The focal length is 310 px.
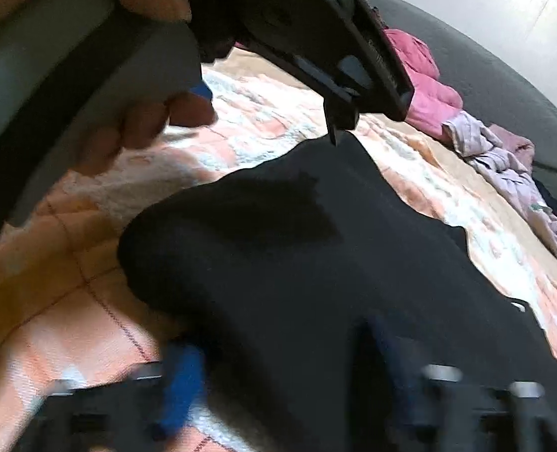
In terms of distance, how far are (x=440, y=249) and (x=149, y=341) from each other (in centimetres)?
19.8

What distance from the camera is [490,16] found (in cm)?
137.2

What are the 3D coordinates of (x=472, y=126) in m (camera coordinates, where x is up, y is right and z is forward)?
(0.319, 0.600, 0.787)

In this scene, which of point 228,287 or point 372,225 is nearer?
point 228,287

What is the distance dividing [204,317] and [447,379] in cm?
7.9

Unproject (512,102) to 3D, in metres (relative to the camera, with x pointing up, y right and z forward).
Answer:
(0.790, 1.436, 1.391)

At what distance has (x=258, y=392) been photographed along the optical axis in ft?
0.30

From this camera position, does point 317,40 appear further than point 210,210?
No

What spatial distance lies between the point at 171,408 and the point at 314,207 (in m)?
0.13

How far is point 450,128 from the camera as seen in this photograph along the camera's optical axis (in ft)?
2.60

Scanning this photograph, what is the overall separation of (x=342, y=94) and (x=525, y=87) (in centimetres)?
213.9

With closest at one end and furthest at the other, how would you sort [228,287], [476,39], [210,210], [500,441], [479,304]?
[500,441] → [228,287] → [210,210] → [479,304] → [476,39]

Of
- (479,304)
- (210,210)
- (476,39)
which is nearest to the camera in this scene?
(210,210)

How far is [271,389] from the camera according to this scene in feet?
0.30

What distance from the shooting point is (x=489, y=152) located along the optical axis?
817 millimetres

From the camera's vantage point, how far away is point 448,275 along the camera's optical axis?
0.19 meters

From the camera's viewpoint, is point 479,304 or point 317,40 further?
point 479,304

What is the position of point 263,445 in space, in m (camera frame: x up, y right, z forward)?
(-0.078, -0.006, 0.089)

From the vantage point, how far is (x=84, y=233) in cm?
11.6

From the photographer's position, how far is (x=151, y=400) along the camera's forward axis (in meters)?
0.06

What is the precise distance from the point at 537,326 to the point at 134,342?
0.33 meters

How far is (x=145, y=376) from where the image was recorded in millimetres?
70

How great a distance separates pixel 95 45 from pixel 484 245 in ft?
1.36
